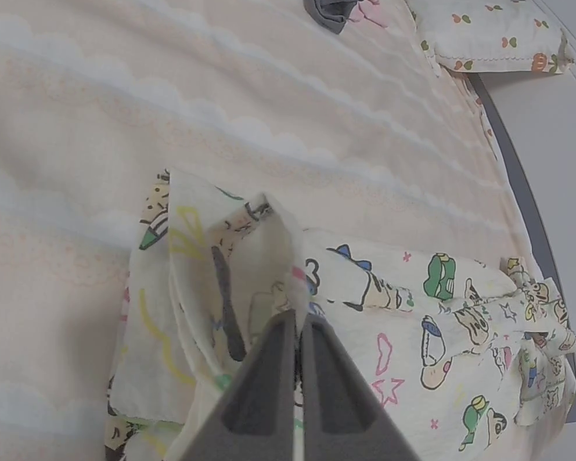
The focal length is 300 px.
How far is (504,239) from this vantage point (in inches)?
16.75

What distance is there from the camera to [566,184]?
49.3 cm

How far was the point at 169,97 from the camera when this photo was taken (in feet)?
0.475

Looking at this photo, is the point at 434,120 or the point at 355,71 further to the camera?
the point at 434,120

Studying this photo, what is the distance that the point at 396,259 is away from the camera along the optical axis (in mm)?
213

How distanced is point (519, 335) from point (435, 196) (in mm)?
176

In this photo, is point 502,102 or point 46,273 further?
point 502,102

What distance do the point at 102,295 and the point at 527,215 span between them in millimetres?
757

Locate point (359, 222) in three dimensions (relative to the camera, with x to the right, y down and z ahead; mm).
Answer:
(49, -5, 206)

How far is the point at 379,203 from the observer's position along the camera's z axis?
0.737 ft

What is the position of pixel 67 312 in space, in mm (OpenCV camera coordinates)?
(-81, 34, 99)

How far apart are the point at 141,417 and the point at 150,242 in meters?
0.066

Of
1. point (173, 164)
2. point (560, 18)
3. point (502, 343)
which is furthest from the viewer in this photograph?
point (560, 18)

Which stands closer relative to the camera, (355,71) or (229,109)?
(229,109)

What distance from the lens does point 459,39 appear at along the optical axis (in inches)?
18.49

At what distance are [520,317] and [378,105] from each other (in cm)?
27.0

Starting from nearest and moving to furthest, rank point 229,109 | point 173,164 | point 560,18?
point 173,164
point 229,109
point 560,18

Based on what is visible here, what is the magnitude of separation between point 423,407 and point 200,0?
0.325m

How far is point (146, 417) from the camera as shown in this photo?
97 millimetres

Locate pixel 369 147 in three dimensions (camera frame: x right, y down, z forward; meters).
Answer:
(0.068, -0.068, 0.239)

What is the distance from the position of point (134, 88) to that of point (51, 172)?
61 mm

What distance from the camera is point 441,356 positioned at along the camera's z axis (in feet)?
0.622

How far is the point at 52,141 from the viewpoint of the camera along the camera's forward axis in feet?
0.348
